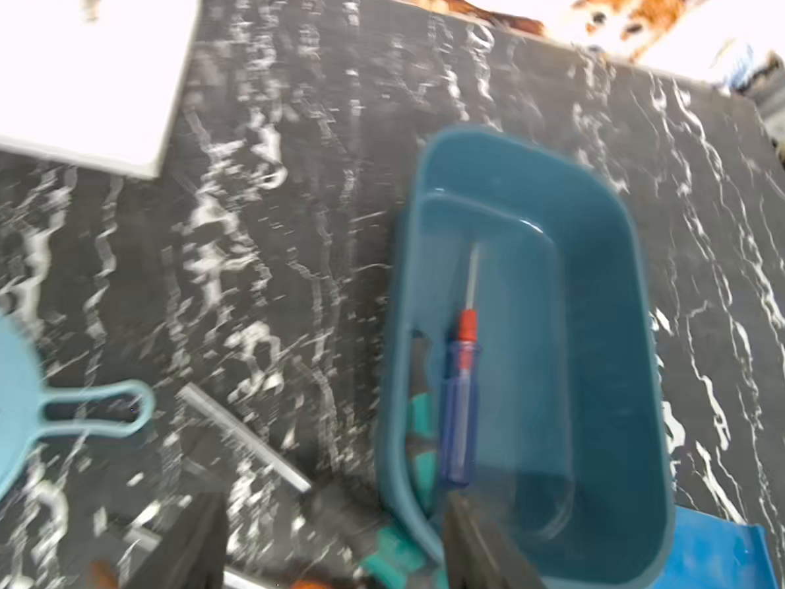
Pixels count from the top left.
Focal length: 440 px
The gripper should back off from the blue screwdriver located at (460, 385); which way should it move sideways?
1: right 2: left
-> 2: left
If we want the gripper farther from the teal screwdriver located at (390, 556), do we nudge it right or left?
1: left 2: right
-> 1: left
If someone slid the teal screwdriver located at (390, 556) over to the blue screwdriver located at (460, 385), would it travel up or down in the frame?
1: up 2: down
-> 1: up
